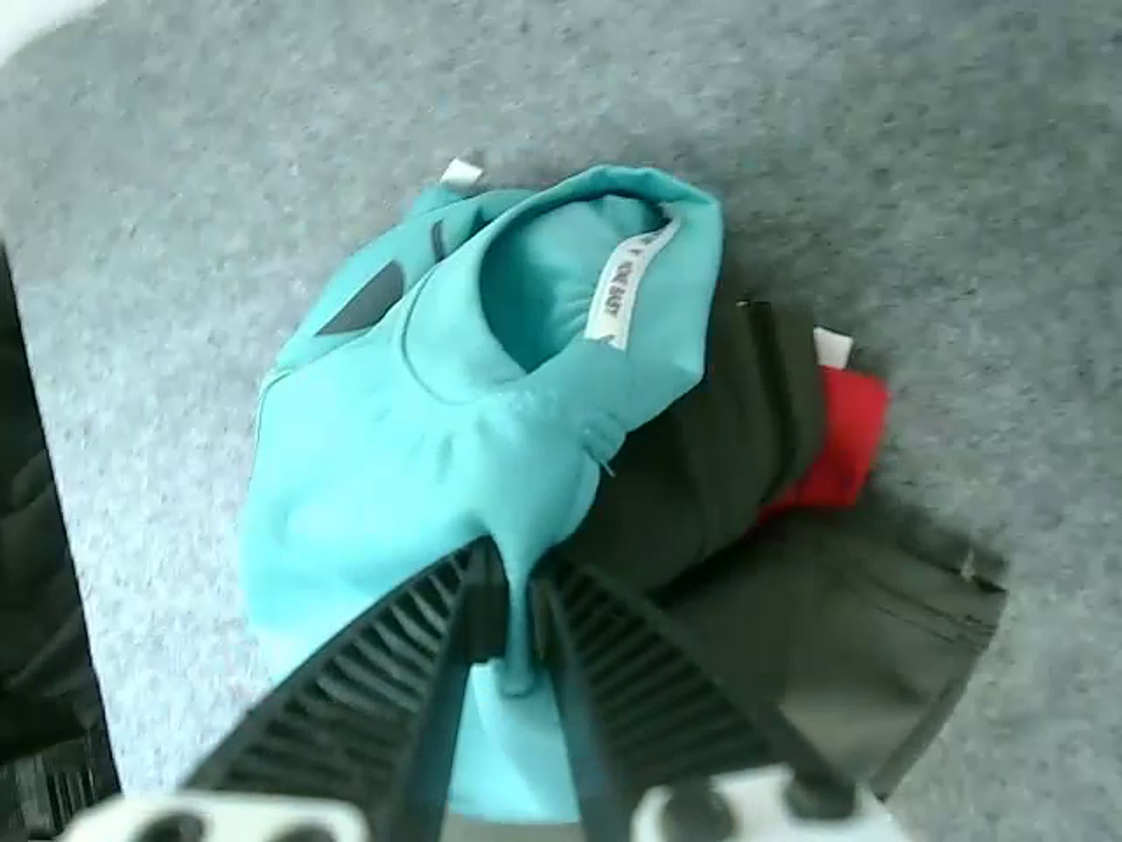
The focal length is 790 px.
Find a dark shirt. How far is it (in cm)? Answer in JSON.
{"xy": [737, 441], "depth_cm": 20.7}
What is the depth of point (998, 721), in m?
0.247
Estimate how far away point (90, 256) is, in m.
0.411
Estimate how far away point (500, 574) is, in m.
0.122
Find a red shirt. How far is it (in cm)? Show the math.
Position in the image: (840, 441)
Edges: (809, 506), (865, 374)
Apparent size = √((865 − 809)² + (506 − 374)²) = 143 px
Actual size ≈ 4.5 cm
Distance from the camera = focal length × actual size ÷ apparent size = 790 × 4.5 ÷ 143 = 24.9 cm
